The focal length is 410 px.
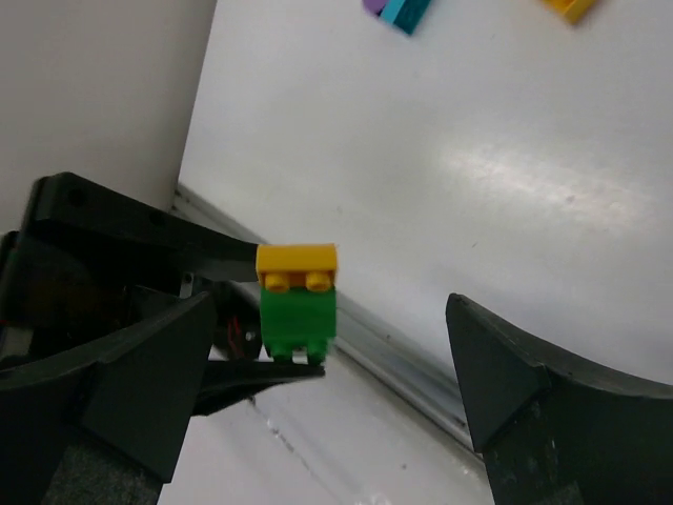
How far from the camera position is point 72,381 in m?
0.073

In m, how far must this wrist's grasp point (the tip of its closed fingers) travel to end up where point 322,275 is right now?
0.021

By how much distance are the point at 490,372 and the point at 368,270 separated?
332 mm

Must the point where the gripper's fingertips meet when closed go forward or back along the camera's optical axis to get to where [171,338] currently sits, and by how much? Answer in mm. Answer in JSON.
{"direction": "back", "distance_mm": 36}

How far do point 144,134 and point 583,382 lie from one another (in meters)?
0.782

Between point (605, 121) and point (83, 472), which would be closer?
point (83, 472)

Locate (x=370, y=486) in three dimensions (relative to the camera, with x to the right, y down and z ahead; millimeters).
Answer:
(26, 246, 426)

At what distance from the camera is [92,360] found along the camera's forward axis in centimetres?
8.5

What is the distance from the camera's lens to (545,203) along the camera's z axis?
319mm

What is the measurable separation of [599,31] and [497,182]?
12.7 cm

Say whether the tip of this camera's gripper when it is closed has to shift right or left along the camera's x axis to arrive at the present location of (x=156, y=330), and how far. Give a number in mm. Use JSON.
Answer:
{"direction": "left", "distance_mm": 43}

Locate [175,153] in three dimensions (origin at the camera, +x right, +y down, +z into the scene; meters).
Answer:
(-0.315, -0.178, 0.757)

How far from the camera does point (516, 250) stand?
333mm

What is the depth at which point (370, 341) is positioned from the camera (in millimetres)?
438

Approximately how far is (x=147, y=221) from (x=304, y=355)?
91 millimetres

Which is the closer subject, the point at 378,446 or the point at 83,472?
the point at 83,472

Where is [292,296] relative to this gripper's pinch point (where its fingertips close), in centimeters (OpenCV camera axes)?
(-1.6, 0.0, 2.2)

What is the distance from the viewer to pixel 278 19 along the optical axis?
548mm

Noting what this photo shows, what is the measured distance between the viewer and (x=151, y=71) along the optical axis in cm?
68.1

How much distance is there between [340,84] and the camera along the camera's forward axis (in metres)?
0.469

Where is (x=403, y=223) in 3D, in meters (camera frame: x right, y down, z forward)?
(0.057, -0.026, 0.408)

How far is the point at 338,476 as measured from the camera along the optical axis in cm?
45.9

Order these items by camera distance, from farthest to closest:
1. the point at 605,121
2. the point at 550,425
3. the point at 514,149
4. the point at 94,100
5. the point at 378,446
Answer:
the point at 94,100, the point at 378,446, the point at 514,149, the point at 605,121, the point at 550,425

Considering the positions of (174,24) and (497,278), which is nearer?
(497,278)

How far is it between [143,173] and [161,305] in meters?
0.615

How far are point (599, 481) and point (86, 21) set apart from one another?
0.777 metres

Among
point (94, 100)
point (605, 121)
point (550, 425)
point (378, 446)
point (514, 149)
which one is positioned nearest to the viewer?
point (550, 425)
